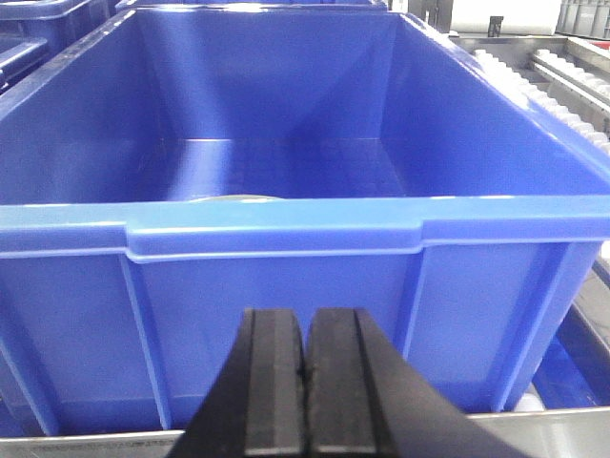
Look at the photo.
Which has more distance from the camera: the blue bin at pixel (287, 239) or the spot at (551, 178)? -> Between the spot at (551, 178) and the blue bin at pixel (287, 239), the one lying at greater depth is the spot at (551, 178).
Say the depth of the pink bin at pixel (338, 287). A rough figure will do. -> There isn't a pink bin in this view.
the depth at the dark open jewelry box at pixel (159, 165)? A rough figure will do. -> I'd need a view that shows the dark open jewelry box, and this one doesn't.
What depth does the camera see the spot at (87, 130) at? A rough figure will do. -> The photo places the spot at (87, 130) at a depth of 16 inches.
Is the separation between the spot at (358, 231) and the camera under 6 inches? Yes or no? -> No.
